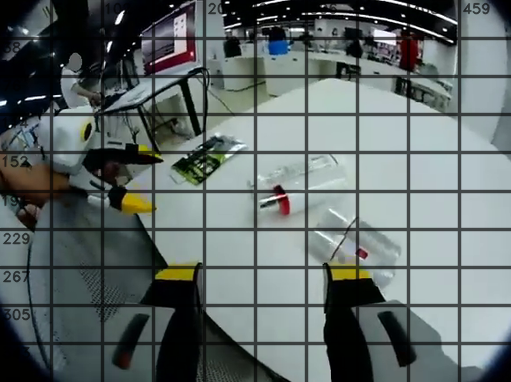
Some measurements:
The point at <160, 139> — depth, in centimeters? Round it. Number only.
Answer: 216
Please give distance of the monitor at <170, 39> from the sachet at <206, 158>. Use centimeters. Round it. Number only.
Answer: 48
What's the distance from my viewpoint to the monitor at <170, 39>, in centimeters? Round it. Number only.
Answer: 43
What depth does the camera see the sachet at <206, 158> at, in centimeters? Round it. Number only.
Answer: 41
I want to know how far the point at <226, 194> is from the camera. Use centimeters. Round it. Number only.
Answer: 33
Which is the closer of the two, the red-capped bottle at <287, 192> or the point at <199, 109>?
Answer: red-capped bottle at <287, 192>
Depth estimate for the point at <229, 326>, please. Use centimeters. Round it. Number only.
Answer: 17
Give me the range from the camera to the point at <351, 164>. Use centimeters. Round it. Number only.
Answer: 34
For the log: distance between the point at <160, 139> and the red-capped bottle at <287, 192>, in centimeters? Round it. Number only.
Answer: 238
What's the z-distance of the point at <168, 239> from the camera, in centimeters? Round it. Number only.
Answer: 27
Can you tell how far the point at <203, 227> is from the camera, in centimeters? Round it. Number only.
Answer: 28
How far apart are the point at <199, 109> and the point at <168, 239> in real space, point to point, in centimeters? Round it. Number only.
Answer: 199
